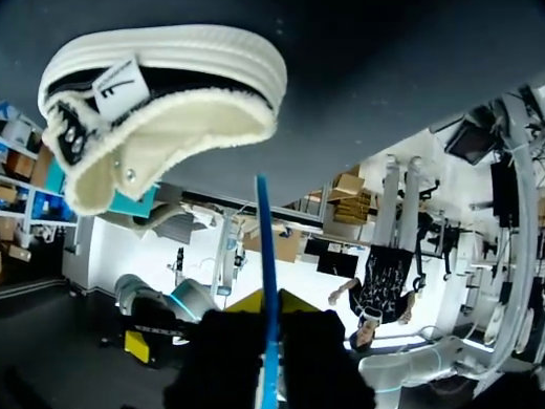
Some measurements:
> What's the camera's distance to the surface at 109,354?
226cm
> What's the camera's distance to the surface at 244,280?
313cm
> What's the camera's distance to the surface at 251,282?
314cm
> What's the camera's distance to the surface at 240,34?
10cm
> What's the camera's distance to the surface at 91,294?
284cm
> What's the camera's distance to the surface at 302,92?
15cm
